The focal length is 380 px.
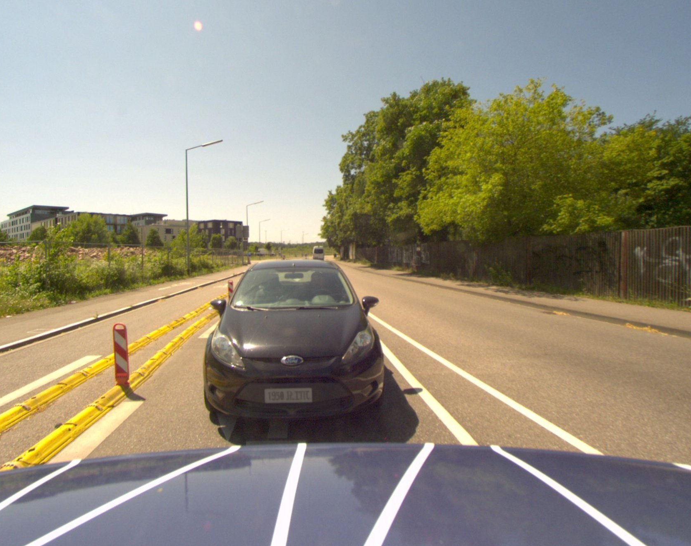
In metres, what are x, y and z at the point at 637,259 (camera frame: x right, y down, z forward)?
(8.02, -0.43, 11.56)

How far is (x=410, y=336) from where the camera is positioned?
7773 mm

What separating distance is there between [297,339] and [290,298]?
268 cm

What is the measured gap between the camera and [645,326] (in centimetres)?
898

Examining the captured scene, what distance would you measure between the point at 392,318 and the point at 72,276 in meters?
10.9

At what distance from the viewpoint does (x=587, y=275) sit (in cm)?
1322

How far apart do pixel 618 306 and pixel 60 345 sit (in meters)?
14.0

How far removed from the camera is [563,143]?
17658 millimetres

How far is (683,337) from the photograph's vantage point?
7951 mm

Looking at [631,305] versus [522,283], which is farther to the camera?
[522,283]

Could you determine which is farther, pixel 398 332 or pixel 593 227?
pixel 593 227

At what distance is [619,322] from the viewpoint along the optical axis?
30.8ft

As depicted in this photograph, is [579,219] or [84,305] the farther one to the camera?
[579,219]

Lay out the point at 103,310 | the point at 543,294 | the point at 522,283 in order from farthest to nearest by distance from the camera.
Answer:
the point at 522,283
the point at 543,294
the point at 103,310

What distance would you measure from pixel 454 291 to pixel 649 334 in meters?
8.14

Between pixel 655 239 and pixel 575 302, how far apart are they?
2581 mm

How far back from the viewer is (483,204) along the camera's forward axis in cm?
1404

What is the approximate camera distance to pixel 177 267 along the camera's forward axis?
2240 centimetres

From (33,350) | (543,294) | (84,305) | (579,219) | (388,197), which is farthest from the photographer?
(388,197)

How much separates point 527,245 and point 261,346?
15.0m

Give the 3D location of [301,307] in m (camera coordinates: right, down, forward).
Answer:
(-0.64, 0.47, 5.10)

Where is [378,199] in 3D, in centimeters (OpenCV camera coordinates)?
(217, -531, 2743)

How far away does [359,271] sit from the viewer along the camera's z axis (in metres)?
31.1
